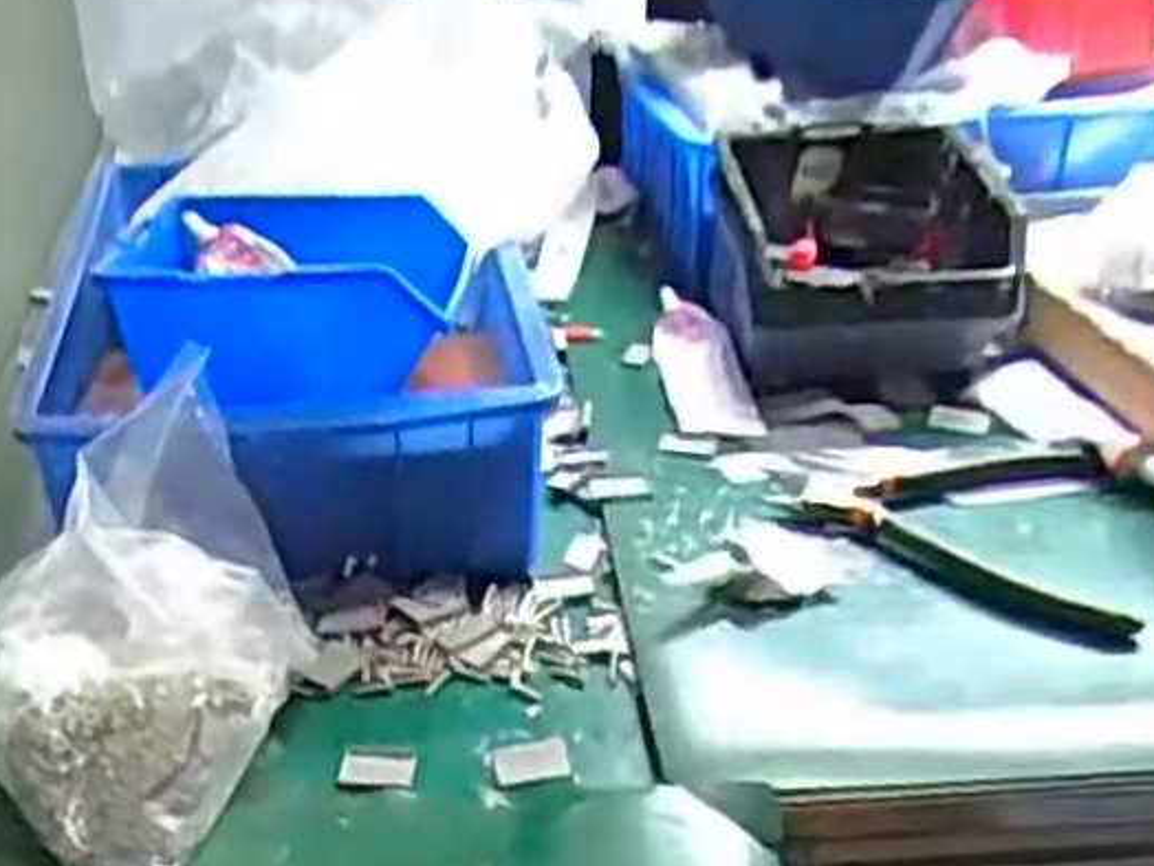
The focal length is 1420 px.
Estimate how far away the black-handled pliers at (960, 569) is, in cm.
56.2
